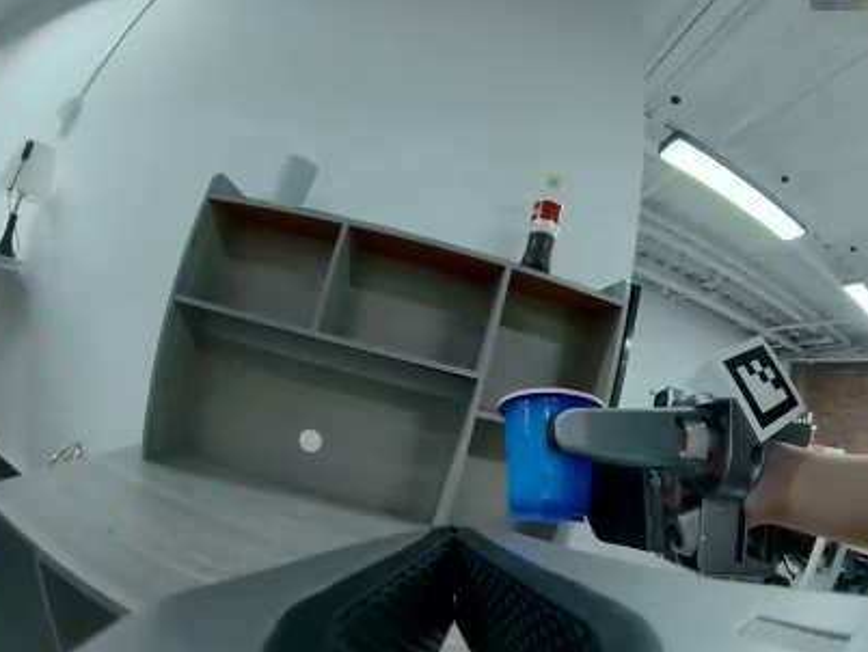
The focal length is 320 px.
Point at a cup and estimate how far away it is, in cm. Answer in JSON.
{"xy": [540, 458], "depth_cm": 19.0}
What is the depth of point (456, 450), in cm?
58.8
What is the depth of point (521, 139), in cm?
73.0
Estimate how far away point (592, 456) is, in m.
0.174
